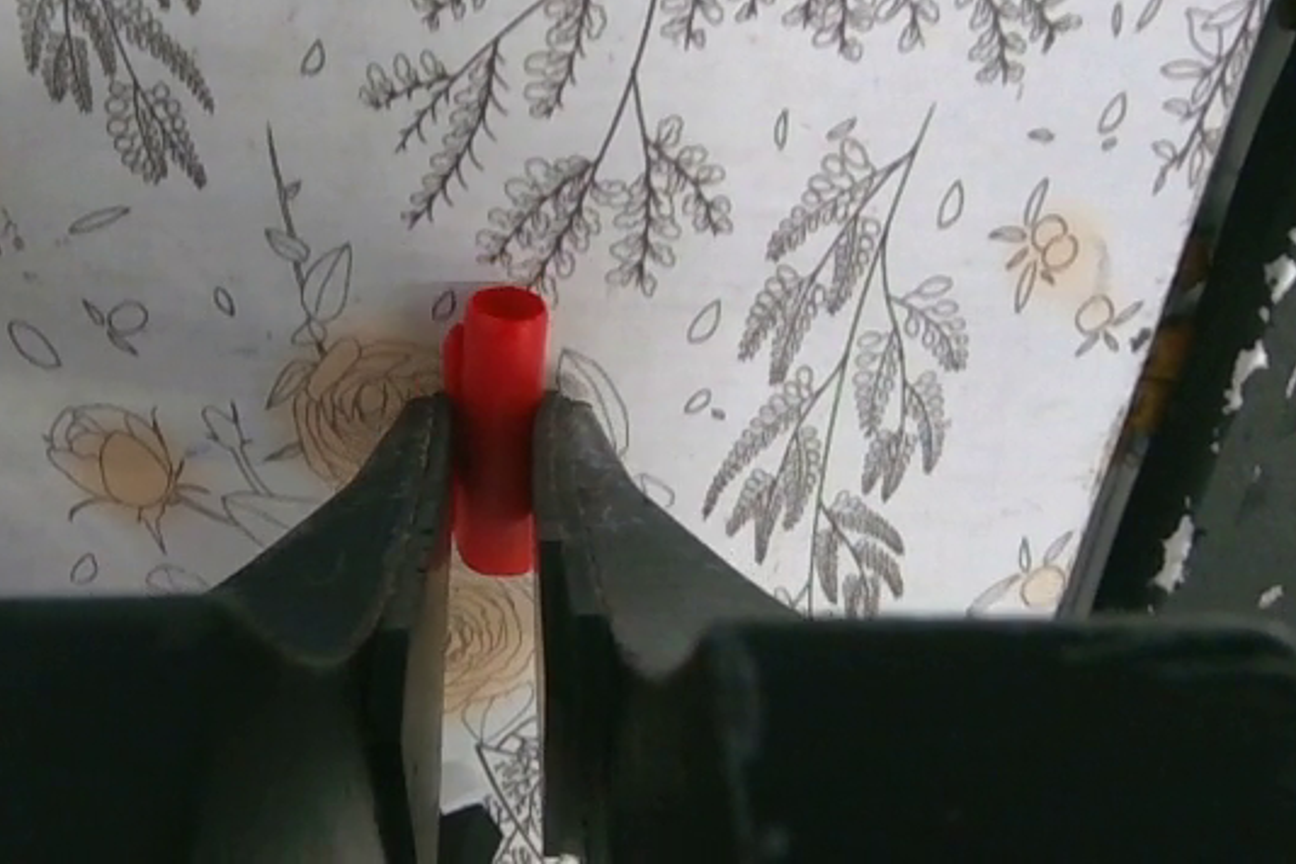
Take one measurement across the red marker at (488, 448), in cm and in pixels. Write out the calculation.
Real size ≈ 4.0 cm
Endpoints: (480, 571), (499, 287)
Size in the image = √((499 - 480)² + (571 - 287)²) = 285 px
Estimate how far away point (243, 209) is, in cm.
13.6
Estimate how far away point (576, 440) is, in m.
0.12
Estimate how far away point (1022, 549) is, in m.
0.17
